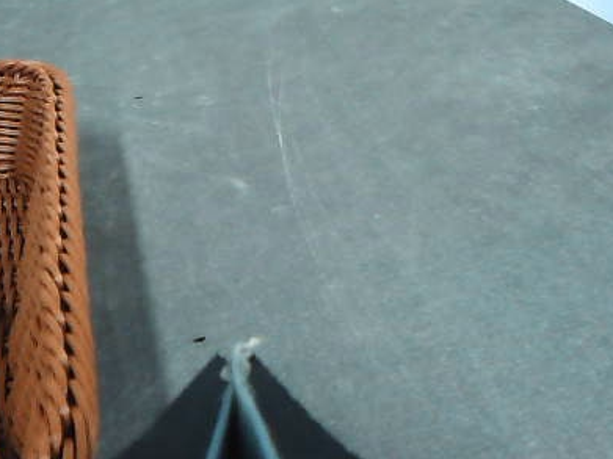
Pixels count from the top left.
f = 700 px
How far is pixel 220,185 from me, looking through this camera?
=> 15.4 in
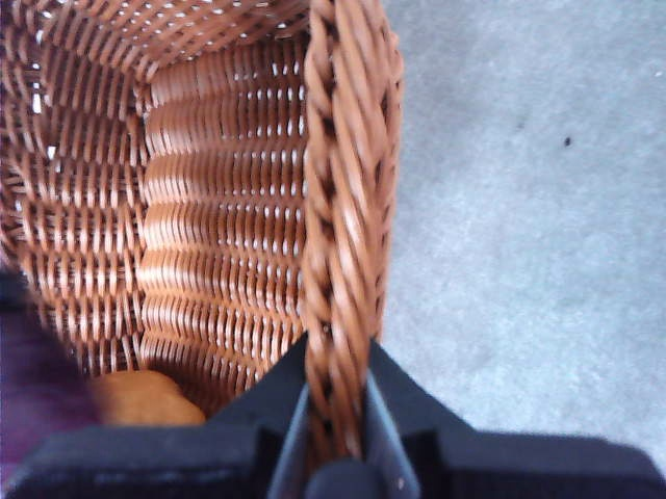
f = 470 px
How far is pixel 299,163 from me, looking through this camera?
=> 7.5 in
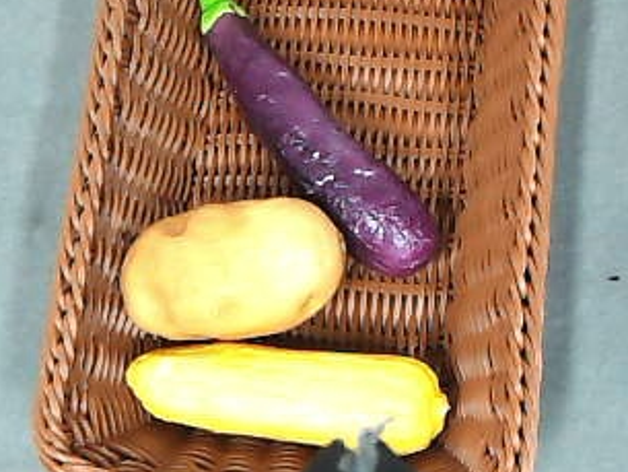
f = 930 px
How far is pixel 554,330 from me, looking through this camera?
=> 16.6 in
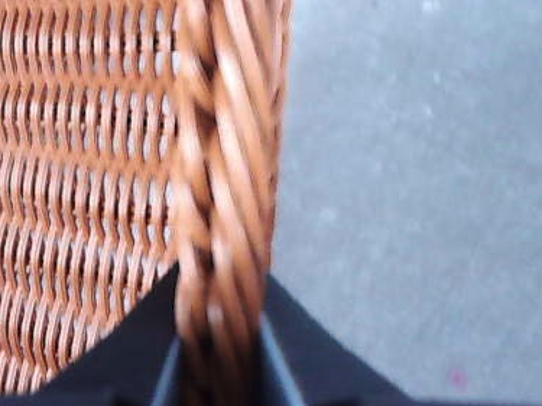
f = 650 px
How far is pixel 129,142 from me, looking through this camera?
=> 7.3 in
